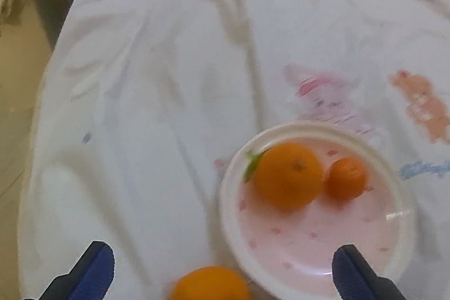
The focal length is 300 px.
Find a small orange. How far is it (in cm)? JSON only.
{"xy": [346, 178], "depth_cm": 27.0}
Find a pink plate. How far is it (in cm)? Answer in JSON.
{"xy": [388, 252], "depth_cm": 24.6}
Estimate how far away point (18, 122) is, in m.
0.93
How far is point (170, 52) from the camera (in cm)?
36.8
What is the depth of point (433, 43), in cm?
44.6
